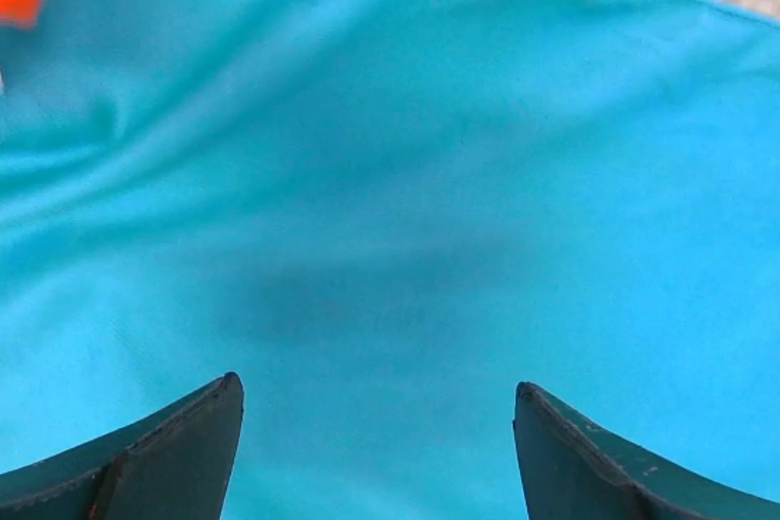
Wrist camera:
Going 3 cm along the direction the fingers point: short of the teal cloth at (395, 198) still?
1) No 2) Yes
=> 2
how far left or right do the fingers have to go to be in line with the teal cloth
Answer in centimeters.
=> 0.4 cm right
